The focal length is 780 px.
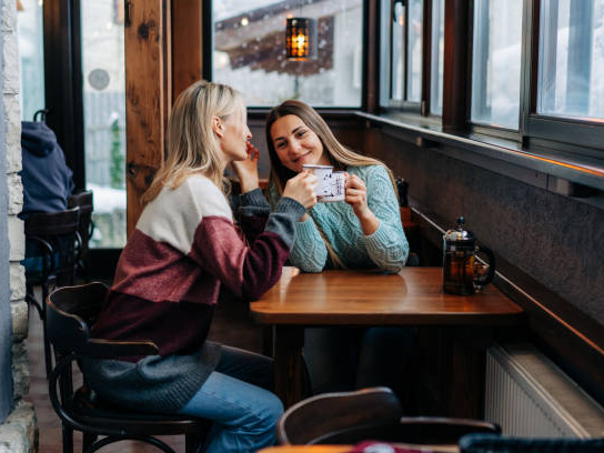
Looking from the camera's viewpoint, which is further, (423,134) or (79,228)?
(79,228)

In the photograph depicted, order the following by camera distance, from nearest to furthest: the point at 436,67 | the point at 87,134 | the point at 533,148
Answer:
the point at 533,148 < the point at 436,67 < the point at 87,134

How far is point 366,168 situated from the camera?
8.85ft

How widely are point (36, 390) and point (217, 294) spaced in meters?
1.90

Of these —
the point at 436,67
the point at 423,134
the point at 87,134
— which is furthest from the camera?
the point at 87,134

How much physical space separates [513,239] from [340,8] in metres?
4.36

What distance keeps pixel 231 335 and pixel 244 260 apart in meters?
2.53

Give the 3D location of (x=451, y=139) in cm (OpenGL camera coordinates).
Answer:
(53, 31, -276)

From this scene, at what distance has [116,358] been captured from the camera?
191 cm

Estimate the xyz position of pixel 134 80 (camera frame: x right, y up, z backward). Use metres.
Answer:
(-0.71, 0.62, -3.32)

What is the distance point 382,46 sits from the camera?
19.9 feet

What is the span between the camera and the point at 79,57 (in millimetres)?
5807

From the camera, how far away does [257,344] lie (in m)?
4.24

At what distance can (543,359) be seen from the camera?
1.89 metres

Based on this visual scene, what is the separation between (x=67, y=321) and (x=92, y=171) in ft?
14.0

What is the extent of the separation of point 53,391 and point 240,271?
569 mm

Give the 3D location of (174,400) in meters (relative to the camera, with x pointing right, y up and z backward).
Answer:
(-0.31, -0.43, -1.91)

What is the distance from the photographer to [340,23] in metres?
6.31

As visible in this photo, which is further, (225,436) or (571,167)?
(225,436)

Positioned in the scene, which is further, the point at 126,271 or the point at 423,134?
the point at 423,134

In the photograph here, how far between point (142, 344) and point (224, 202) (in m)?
0.42

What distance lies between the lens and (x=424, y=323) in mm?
1936

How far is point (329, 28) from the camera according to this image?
6294 millimetres
